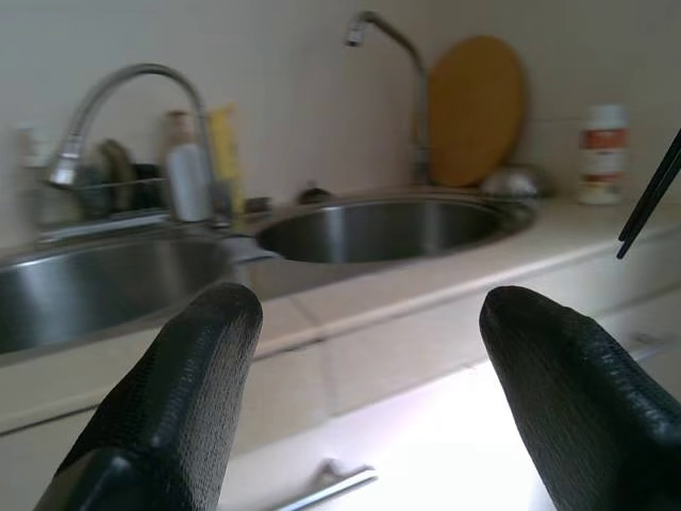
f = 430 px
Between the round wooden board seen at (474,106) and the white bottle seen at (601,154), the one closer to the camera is the white bottle.
